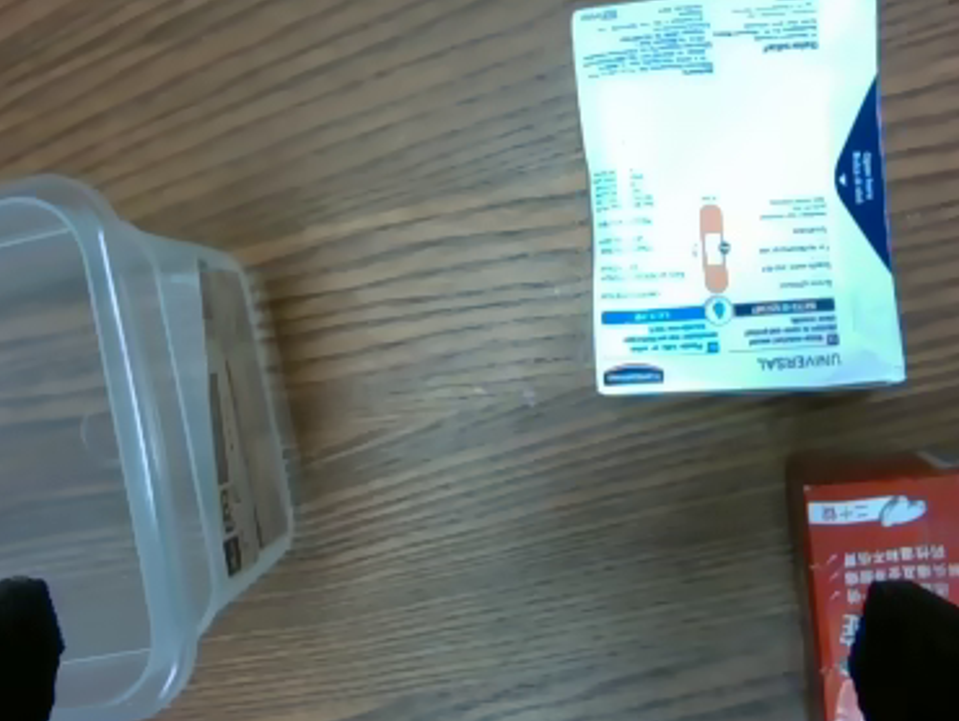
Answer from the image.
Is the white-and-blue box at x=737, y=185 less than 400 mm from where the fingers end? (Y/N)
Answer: Y
